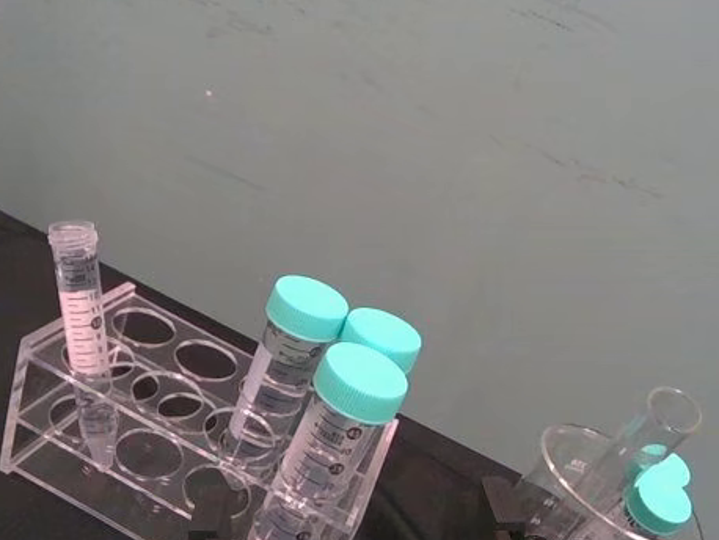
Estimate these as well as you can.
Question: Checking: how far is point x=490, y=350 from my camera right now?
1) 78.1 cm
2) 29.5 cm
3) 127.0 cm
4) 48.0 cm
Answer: 1

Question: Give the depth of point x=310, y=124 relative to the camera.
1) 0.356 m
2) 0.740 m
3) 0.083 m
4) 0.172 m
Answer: 2

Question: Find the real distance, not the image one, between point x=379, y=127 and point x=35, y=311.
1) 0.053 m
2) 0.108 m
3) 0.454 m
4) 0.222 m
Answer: 3

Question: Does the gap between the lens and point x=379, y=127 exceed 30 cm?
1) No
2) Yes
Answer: 2

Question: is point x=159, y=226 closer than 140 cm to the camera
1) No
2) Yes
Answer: 2

